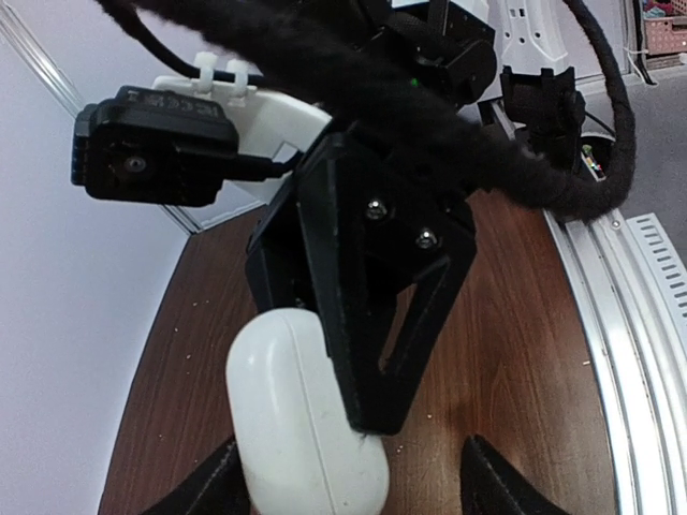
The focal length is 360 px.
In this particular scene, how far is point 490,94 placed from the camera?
0.554 metres

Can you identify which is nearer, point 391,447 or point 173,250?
point 391,447

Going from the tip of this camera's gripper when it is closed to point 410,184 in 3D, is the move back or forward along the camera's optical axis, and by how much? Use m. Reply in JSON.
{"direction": "forward", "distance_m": 0.024}

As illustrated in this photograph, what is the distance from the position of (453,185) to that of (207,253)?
2.166 feet

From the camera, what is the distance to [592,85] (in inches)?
18.68

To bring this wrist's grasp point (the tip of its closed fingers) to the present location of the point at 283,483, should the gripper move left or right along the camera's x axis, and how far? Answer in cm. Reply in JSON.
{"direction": "left", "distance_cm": 1.7}

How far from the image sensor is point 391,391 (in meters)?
0.091

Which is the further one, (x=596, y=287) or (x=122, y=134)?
(x=596, y=287)

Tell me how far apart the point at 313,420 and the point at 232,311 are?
495 mm

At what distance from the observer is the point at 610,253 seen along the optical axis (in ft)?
1.026

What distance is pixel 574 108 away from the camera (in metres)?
0.297

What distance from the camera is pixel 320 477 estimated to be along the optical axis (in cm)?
7.4

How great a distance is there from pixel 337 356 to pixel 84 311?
0.666 metres

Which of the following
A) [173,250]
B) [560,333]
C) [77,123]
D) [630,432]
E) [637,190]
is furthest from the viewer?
[173,250]

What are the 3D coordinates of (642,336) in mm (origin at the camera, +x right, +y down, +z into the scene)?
(262, 61, 251)

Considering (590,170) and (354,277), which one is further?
(590,170)

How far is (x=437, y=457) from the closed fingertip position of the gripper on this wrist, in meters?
0.235

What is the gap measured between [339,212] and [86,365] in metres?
0.655

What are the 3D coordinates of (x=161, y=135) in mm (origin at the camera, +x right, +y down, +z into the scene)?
(-56, -39, 91)

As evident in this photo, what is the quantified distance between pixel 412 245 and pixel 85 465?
670 mm

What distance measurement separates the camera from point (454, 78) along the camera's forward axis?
0.182 meters

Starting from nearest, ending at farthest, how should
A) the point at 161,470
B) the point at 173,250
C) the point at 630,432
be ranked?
the point at 630,432
the point at 161,470
the point at 173,250

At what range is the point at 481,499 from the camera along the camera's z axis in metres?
0.075

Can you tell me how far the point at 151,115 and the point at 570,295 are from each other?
14.23 inches

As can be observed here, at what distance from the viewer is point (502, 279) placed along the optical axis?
1.190ft

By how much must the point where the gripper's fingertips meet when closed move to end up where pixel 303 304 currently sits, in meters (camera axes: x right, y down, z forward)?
(-0.019, -0.040, 0.036)

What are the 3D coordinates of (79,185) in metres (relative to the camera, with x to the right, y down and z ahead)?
(-0.088, -0.027, 0.092)
